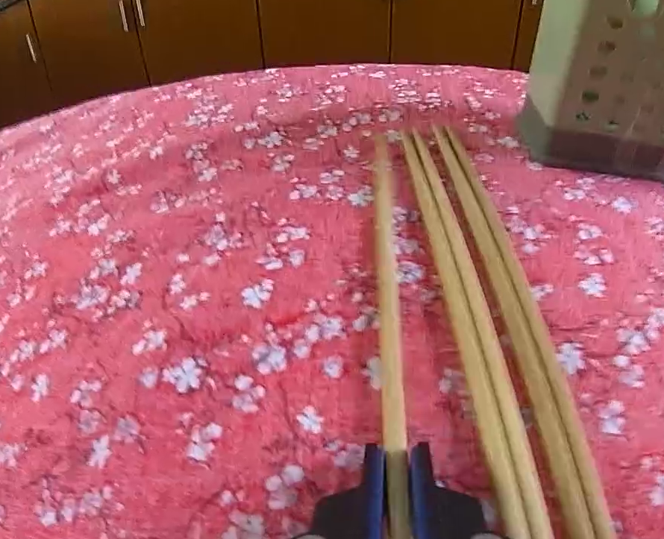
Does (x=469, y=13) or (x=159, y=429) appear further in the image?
(x=469, y=13)

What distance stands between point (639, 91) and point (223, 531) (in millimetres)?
266

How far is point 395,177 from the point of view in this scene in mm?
220

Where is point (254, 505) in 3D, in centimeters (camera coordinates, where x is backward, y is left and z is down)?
(-11.6, 2.4, 6.5)

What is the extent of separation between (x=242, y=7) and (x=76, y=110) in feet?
3.538

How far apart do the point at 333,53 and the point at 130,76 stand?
2.178ft

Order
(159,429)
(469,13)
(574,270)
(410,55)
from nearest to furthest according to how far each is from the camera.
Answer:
(159,429) < (574,270) < (469,13) < (410,55)

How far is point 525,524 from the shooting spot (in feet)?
0.333

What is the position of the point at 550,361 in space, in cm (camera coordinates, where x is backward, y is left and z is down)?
(-13.8, -7.3, 2.9)

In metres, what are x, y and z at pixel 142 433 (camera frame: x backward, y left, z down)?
(-0.134, 0.063, 0.050)

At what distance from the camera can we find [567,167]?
0.227 metres

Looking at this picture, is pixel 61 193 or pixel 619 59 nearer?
pixel 619 59

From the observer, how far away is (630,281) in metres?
0.165

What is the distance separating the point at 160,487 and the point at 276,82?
277 mm

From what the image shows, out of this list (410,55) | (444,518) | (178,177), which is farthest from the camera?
(410,55)

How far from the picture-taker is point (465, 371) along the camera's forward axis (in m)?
0.140

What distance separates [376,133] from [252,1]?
3.979 feet

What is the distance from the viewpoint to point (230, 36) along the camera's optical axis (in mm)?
1261

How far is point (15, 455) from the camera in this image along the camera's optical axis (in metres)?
0.129

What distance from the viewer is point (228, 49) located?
1.293 meters

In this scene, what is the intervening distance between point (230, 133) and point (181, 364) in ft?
0.511

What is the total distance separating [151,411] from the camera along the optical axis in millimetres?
140

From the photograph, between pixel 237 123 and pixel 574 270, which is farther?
pixel 237 123
